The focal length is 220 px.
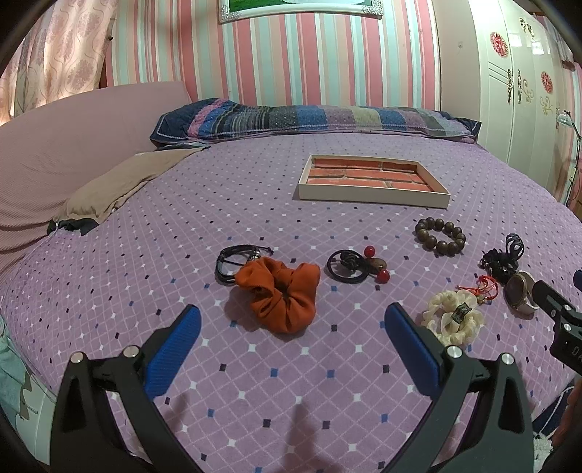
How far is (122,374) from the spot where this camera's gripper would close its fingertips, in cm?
10.0

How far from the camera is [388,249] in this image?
0.31 metres

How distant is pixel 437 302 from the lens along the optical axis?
0.19m

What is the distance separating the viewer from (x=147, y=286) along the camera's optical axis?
26.7 centimetres

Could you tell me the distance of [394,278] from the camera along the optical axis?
0.26 m

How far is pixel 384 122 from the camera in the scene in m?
1.10

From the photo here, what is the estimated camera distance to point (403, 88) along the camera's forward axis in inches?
55.90

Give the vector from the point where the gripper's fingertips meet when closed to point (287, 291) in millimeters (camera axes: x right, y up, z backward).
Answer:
(-3, -17, -85)

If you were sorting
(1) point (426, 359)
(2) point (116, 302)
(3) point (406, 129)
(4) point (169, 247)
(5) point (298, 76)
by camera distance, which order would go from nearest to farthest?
(1) point (426, 359), (2) point (116, 302), (4) point (169, 247), (3) point (406, 129), (5) point (298, 76)

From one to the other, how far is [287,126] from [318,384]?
1230 mm

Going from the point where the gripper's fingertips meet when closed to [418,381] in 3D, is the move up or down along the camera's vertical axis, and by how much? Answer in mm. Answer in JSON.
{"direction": "down", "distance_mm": 21}

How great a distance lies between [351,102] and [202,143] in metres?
1.24

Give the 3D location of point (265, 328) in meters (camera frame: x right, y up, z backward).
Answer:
(-0.026, -0.093, -0.219)

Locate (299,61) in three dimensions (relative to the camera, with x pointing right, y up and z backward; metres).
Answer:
(0.072, 1.431, -1.396)

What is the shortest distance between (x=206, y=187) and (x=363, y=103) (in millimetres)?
1635

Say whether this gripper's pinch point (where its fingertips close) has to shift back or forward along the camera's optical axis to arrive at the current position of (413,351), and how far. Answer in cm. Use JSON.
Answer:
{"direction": "back", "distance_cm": 5.7}

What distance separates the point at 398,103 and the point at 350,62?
1.786ft

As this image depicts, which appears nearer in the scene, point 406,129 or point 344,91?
point 406,129

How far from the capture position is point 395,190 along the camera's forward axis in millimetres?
404

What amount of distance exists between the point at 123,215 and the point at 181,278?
0.39 m

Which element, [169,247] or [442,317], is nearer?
[442,317]

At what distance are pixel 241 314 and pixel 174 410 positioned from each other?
0.437 ft

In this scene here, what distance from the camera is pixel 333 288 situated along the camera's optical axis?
25.5 centimetres

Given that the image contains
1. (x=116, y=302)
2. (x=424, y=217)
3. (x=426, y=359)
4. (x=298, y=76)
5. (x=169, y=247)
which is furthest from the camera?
(x=298, y=76)

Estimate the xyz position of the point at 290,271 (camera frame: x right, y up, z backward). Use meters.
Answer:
(-0.001, -0.034, -0.235)

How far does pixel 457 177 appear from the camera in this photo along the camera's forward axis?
22.03 inches
